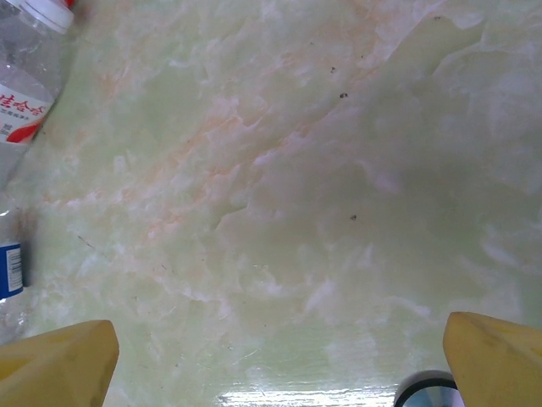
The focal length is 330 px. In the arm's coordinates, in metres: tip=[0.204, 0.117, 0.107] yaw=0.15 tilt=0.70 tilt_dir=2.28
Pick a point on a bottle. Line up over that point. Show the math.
Bottle: pixel (32, 47)
Spot straight below the gripper: (351, 293)
Gap right in the picture ≈ -0.245 m
Gap up in the picture ≈ 0.197 m
Picture right, in the arm's axes = (cos(yaw), sin(yaw)) = (cos(0.15), sin(0.15)) = (0.989, 0.149)
Picture up, in the arm's axes = (-sin(yaw), cos(yaw)) = (-0.149, 0.989)
Move = gap right × picture right + gap up × picture up = -0.245 × (0.989, 0.149) + 0.197 × (-0.149, 0.989) = (-0.272, 0.158) m
Target = tip + move = (0.204, 0.117) + (-0.272, 0.158) = (-0.068, 0.275) m
Length of the move = √((-0.272)² + 0.158²) = 0.315 m
Already lined up (within 0.02 m)? 0.315 ≥ 0.02, so no
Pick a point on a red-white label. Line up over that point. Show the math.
Red-white label: pixel (23, 112)
Spot straight below the gripper: (351, 293)
Gap right in the picture ≈ -0.260 m
Gap up in the picture ≈ 0.145 m
Picture right, in the arm's axes = (cos(yaw), sin(yaw)) = (cos(0.15), sin(0.15)) = (0.989, 0.149)
Picture up, in the arm's axes = (-sin(yaw), cos(yaw)) = (-0.149, 0.989)
Move = gap right × picture right + gap up × picture up = -0.260 × (0.989, 0.149) + 0.145 × (-0.149, 0.989) = (-0.279, 0.105) m
Target = tip + move = (0.204, 0.117) + (-0.279, 0.105) = (-0.075, 0.222) m
Length of the move = √((-0.279)² + 0.105²) = 0.298 m
Already lined up (within 0.02 m)? 0.298 ≥ 0.02, so no
